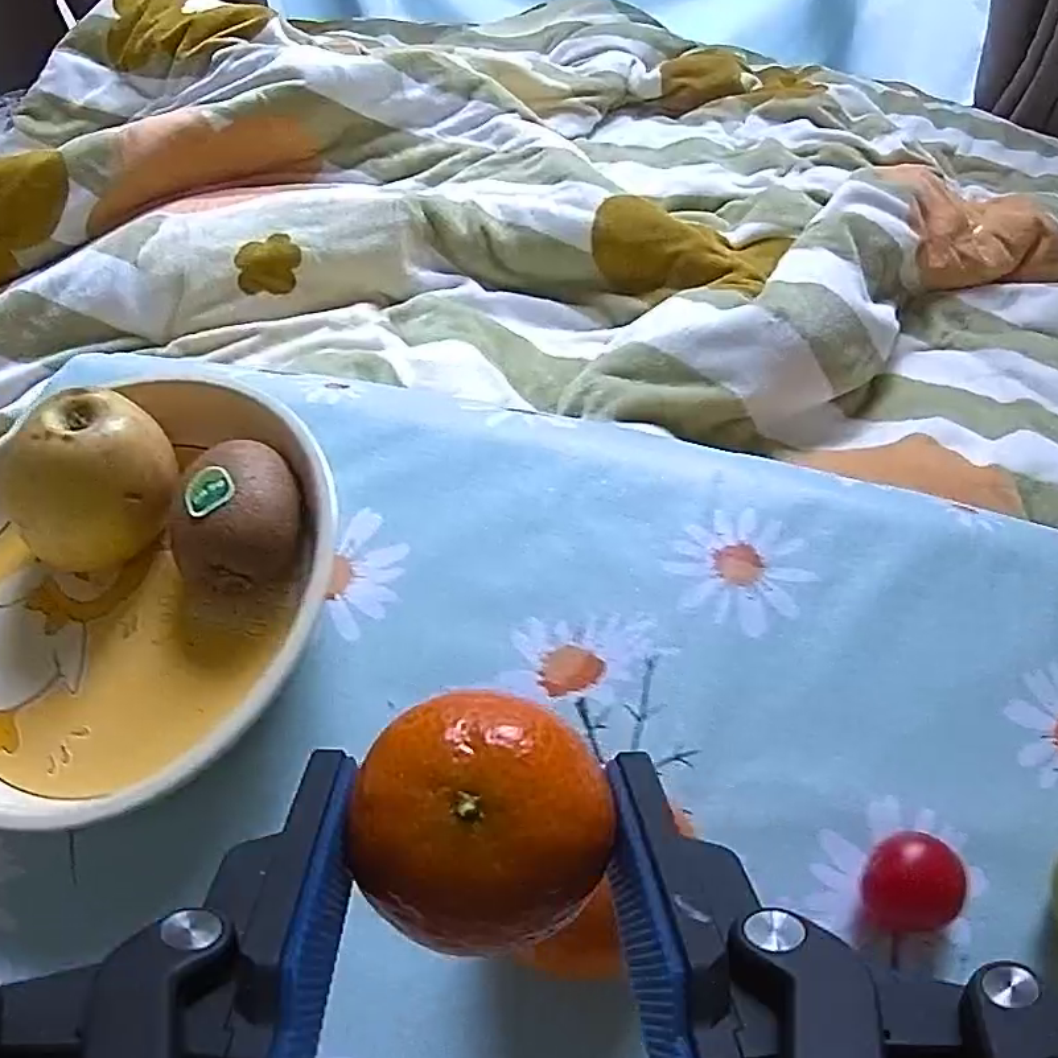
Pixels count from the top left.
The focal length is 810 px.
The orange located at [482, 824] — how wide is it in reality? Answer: 3.5 centimeters
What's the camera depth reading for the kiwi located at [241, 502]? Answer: 27.0 centimeters
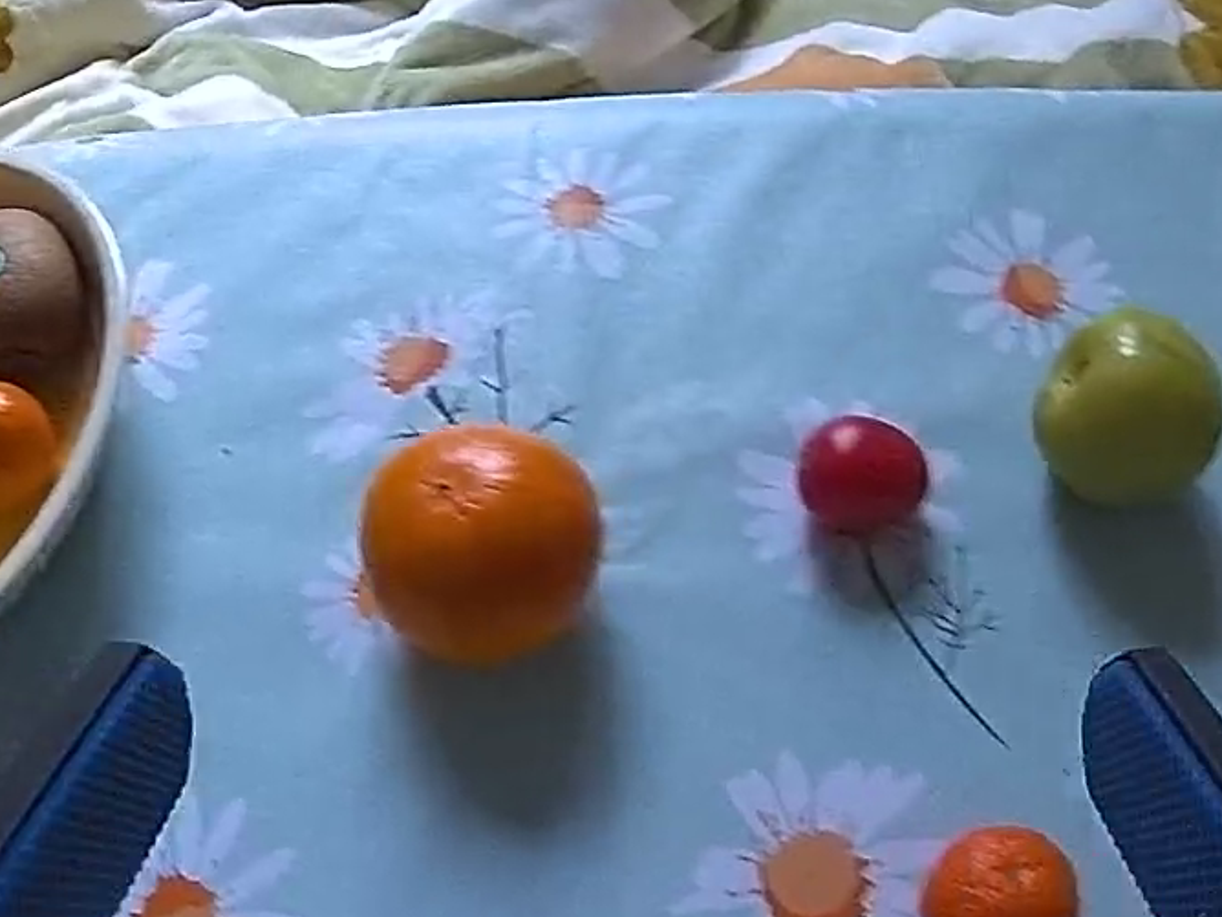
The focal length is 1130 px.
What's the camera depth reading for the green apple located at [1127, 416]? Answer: 26.5 centimeters
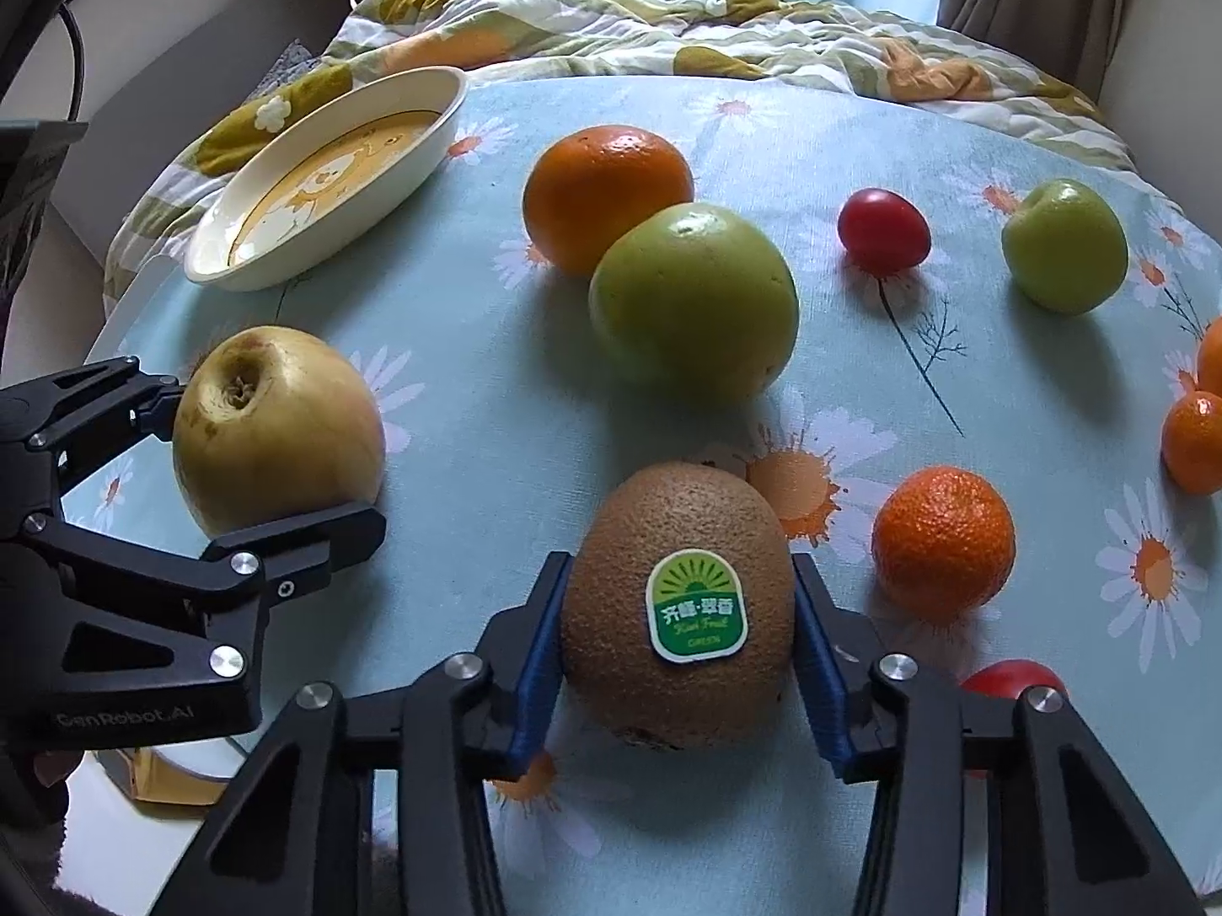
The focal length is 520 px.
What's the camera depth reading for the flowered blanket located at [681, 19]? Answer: 76.3 centimeters
